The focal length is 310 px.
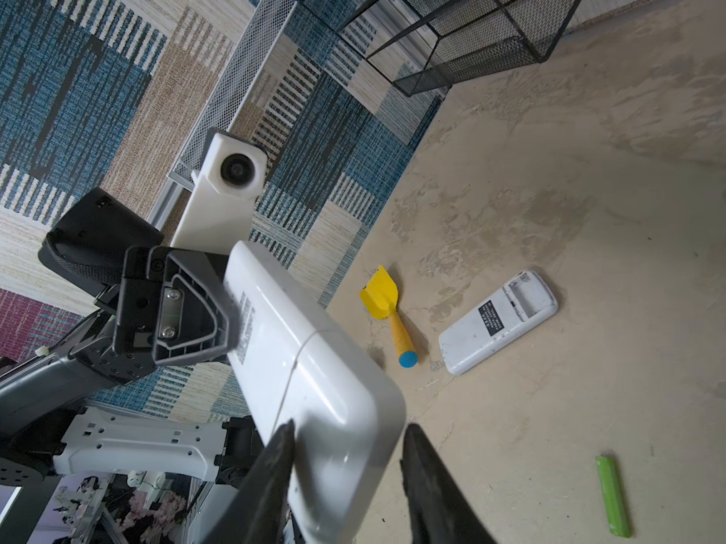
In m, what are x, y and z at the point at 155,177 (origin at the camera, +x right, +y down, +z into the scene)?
(-0.415, -0.175, 0.591)

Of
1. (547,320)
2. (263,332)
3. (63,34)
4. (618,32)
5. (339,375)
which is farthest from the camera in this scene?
(63,34)

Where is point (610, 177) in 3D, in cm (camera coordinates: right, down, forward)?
(24.8, -8.9, 32.0)

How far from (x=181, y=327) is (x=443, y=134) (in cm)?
59.2

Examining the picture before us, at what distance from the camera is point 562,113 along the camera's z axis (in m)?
0.404

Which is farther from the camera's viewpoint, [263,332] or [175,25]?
[175,25]

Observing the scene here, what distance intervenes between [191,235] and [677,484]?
0.352 m

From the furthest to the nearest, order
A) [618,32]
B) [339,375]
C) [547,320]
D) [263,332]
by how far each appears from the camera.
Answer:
[618,32] → [547,320] → [263,332] → [339,375]

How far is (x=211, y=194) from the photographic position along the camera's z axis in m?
0.199

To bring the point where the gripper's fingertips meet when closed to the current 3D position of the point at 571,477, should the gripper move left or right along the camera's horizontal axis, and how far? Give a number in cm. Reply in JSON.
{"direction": "right", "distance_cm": 16.6}

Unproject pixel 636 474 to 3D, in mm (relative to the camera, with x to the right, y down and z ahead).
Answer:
(188, 131, 222)

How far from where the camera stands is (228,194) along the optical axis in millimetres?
197

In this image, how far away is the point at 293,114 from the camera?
0.651 meters

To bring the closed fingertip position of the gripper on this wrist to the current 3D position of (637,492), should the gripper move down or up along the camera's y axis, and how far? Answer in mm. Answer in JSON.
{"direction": "down", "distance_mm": 90}

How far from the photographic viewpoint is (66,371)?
10.90 inches

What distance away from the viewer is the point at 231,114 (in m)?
0.559

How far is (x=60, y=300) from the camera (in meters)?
0.589

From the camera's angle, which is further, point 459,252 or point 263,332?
point 459,252

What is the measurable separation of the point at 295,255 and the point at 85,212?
0.529 m

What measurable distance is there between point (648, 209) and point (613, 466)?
0.668 ft

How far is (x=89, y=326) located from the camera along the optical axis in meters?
0.283

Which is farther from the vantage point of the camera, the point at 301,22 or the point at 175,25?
the point at 301,22

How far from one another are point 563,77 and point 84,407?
77.5 cm

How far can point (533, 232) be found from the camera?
14.33 inches

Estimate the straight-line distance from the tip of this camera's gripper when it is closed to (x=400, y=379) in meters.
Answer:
0.358

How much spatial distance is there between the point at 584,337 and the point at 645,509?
0.115 m

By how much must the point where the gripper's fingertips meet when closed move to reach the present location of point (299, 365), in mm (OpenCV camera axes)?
(-16, -21, 6)
